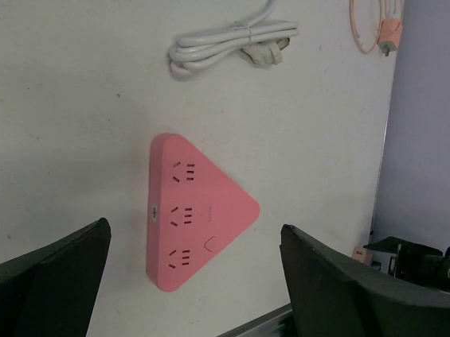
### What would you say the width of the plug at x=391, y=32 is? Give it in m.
The width of the plug at x=391, y=32 is 0.04 metres.

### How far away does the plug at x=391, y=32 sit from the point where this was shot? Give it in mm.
The camera is separated from the plug at x=391, y=32 by 554 millimetres.

